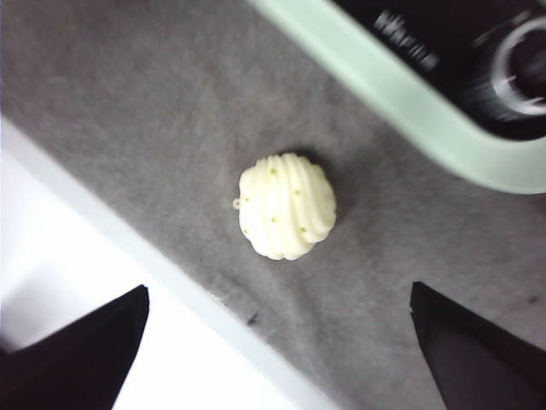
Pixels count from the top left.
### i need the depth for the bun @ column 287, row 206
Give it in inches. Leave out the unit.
7.7

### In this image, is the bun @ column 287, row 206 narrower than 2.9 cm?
No.

